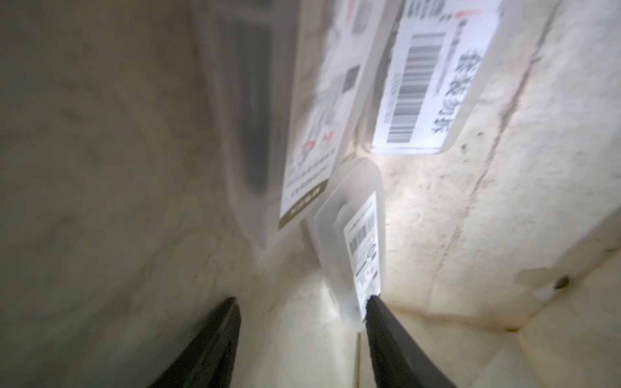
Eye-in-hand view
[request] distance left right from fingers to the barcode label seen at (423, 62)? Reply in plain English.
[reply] For the fingers to line up with the barcode label seen at (423, 62), the hand should shift 3.8cm right.
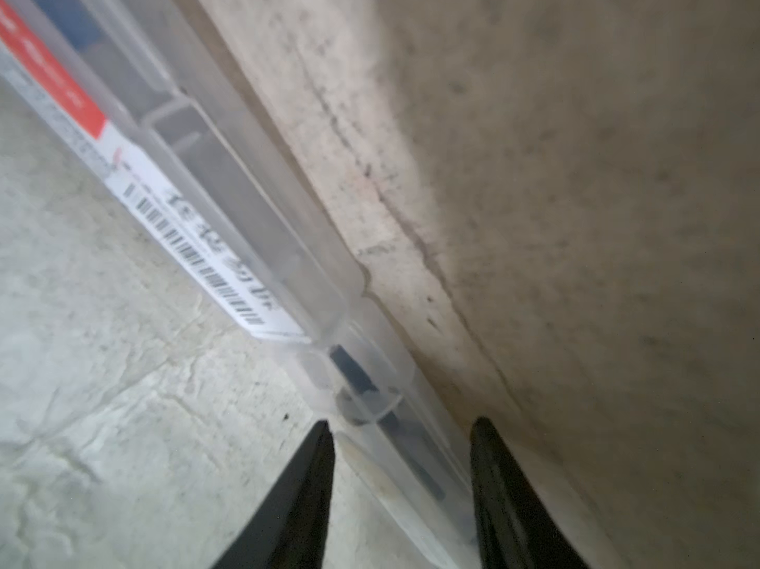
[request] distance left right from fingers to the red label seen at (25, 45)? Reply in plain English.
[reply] For the fingers to line up with the red label seen at (25, 45), the hand should shift 6.6cm left.
